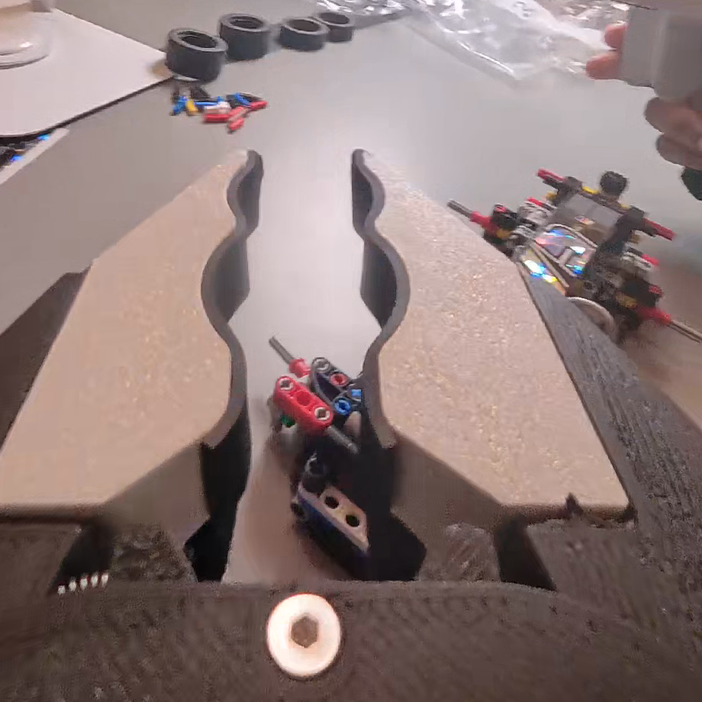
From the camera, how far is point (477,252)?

around 10.1 centimetres

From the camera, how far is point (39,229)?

around 27.5 centimetres

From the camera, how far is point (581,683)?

around 5.6 centimetres

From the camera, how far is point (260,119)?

around 38.6 centimetres

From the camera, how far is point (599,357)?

around 8.6 centimetres

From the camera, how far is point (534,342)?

around 8.7 centimetres

